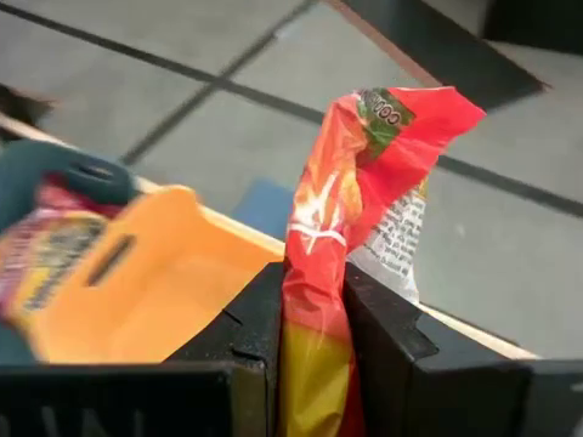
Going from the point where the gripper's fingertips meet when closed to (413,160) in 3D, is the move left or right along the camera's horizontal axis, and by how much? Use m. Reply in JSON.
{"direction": "right", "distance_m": 0.027}

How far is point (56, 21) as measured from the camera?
2.26 metres

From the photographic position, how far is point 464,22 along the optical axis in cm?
212.6

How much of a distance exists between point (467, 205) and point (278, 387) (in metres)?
1.48

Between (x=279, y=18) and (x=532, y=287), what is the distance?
1820mm

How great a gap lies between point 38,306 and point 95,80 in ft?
6.38

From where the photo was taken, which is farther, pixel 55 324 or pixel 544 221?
pixel 544 221

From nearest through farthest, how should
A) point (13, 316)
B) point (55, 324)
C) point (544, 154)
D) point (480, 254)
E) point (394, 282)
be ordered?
point (394, 282), point (55, 324), point (13, 316), point (480, 254), point (544, 154)

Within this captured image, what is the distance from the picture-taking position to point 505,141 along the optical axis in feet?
5.24

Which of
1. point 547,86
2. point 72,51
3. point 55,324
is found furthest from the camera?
point 72,51

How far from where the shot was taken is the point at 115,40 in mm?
2111

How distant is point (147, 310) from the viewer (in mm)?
311

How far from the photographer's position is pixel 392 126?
0.11 meters

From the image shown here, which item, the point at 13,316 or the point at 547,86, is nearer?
the point at 13,316

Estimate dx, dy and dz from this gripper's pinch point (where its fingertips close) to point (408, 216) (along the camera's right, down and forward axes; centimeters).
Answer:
(2.7, -1.8, 0.7)

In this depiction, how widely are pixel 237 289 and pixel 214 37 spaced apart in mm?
2084

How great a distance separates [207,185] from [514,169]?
116.4 centimetres

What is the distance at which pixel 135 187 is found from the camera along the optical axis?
11.93 inches

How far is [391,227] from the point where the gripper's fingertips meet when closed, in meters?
0.03

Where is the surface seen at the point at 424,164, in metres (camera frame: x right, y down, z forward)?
(0.038, -0.015, 0.114)

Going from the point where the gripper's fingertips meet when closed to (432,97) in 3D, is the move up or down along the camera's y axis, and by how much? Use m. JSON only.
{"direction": "up", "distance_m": 0.052}

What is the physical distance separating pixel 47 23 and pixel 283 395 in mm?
2849

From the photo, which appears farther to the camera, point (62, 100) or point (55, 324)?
point (62, 100)

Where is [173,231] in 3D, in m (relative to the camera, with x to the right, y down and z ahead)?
(-0.094, 0.010, 0.311)

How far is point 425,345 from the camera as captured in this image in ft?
0.21

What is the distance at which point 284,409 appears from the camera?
78mm

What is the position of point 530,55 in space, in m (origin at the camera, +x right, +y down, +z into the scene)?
(1.169, -0.800, 1.947)
